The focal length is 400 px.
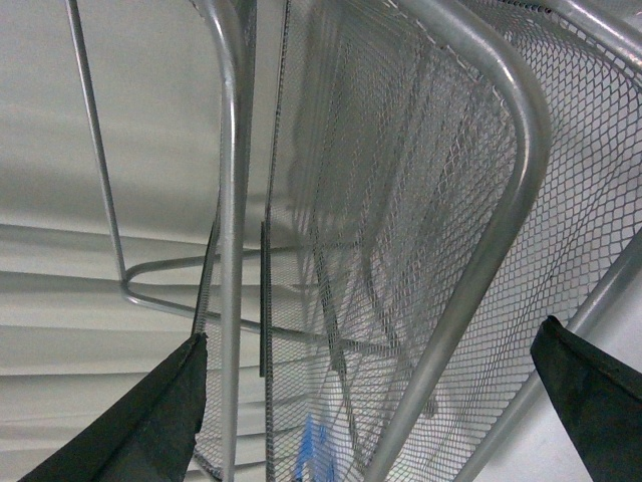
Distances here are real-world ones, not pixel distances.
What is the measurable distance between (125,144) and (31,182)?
106 mm

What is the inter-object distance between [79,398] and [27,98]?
0.44m

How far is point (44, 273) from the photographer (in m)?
0.46

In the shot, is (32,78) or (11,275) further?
(11,275)

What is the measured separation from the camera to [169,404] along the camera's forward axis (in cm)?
7.9

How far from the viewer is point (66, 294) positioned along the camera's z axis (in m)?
0.48

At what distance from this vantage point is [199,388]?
3.66 inches

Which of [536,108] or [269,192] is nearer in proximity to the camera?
[536,108]

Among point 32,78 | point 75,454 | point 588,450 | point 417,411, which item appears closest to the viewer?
point 75,454

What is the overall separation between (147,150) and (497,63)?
1.374ft

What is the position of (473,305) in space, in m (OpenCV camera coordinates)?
(0.038, 0.015, 0.100)

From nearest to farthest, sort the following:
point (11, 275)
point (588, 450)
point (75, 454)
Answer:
point (75, 454) < point (588, 450) < point (11, 275)

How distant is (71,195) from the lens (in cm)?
42.6

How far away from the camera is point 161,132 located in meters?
0.42

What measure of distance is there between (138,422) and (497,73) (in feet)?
0.31

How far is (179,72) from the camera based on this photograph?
396 millimetres

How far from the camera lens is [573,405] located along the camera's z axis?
89 millimetres

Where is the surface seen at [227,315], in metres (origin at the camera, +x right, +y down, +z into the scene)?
(-0.033, 0.024, 0.138)

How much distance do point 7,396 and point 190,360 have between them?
664 millimetres

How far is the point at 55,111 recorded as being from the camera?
0.39m

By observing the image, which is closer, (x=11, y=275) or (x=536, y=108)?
(x=536, y=108)

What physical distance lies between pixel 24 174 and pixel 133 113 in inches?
5.14

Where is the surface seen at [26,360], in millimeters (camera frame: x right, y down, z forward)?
(-399, 156, 536)
